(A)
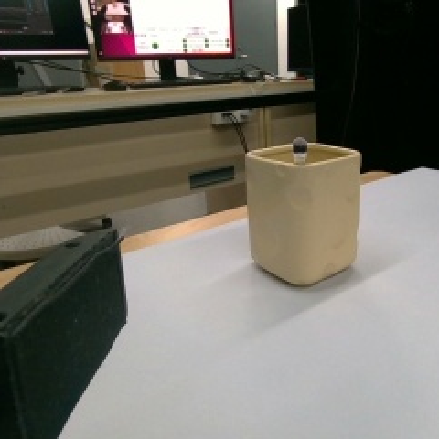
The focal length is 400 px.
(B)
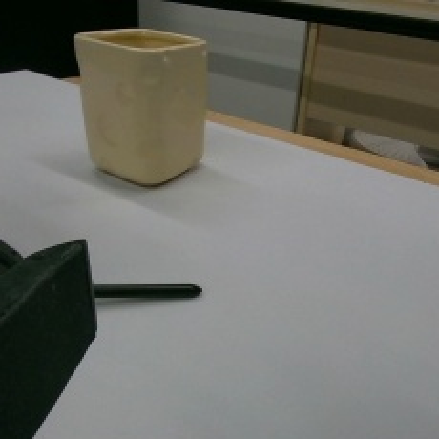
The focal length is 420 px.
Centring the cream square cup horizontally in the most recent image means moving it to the right.
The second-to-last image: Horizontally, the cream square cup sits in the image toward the right.
